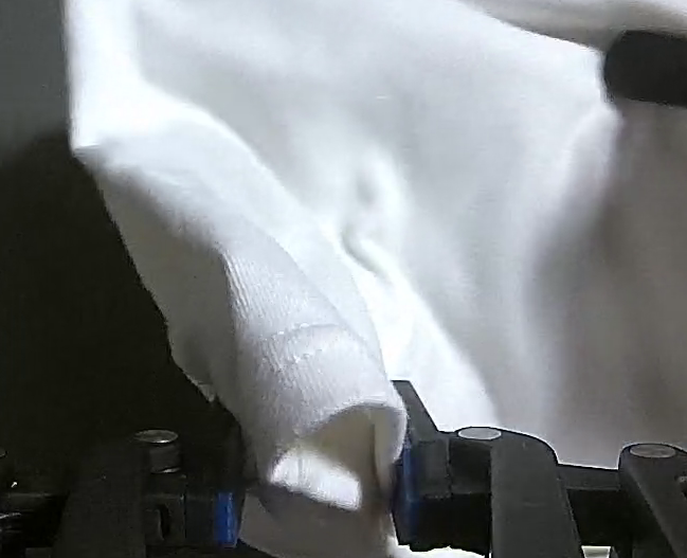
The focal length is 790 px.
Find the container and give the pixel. I can't spot any container.
distance camera the point at x=254, y=311
Roughly is fine. Use a full sentence. The estimated depth of the point at x=254, y=311 from the camera is 5 inches.
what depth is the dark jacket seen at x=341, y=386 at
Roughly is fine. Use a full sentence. This image doesn't seem to have a dark jacket in it.
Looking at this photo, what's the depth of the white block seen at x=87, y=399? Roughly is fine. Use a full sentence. I'd need a view that shows the white block, and this one doesn't.
